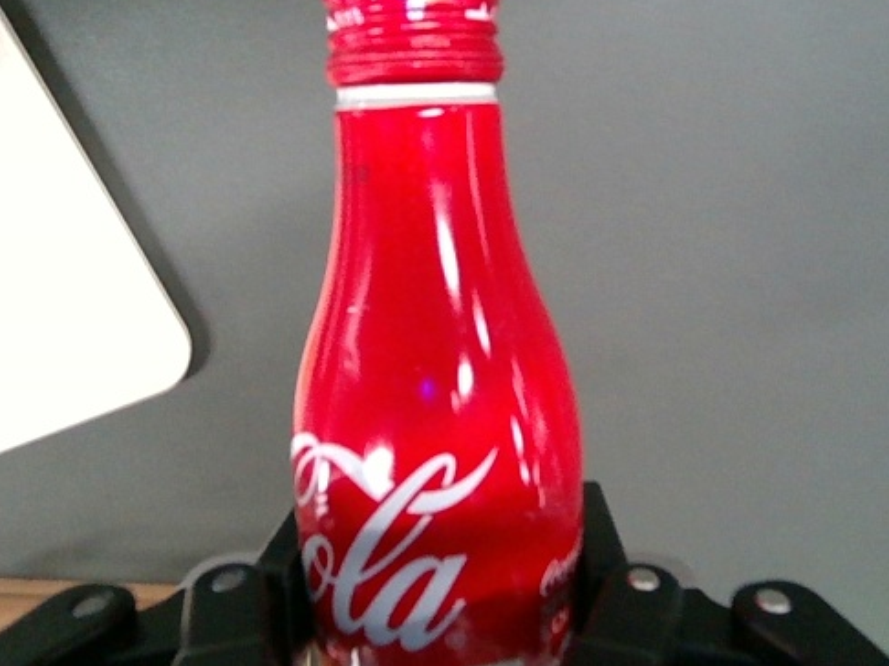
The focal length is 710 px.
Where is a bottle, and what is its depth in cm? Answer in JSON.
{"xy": [438, 451], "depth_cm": 10.0}
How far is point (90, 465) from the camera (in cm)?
47.4
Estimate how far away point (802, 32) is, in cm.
40.0
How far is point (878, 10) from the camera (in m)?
0.398
